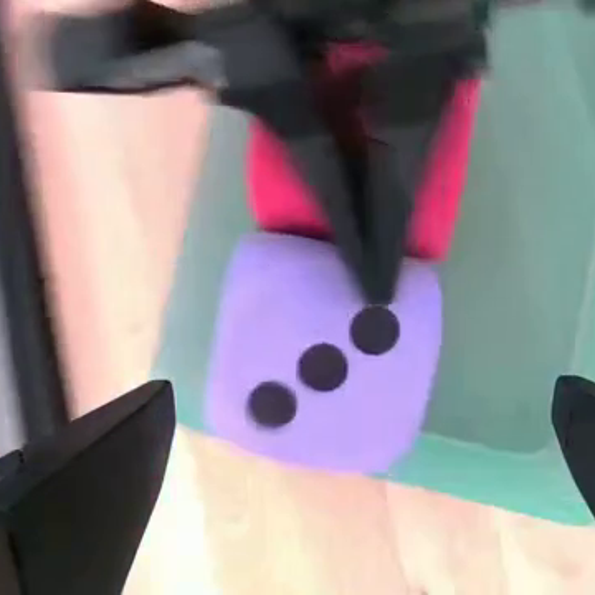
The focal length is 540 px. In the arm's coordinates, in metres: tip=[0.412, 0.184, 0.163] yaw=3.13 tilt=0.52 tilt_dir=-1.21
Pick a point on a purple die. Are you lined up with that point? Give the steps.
Purple die: pixel (326, 361)
Going straight down, the gripper lands at: (389, 388)
Error right in the picture ≈ -0.020 m
Error up in the picture ≈ 0.010 m
Picture right, in the arm's axes = (cos(yaw), sin(yaw)) = (cos(3.13), sin(3.13)) = (-1.000, 0.012)
Picture up, in the arm's axes = (-sin(yaw), cos(yaw)) = (-0.012, -1.000)
Move = error right · picture right + error up · picture up = -0.020 · (-1.000, 0.012) + 0.010 · (-0.012, -1.000) = (0.020, -0.010) m
Goal = tip + move = (0.412, 0.184) + (0.020, -0.010) = (0.432, 0.174) m
Distance to move = √(0.020² + (-0.010)²) = 0.022 m
Lined up (within 0.02 m)? 0.022 ≥ 0.02, so no
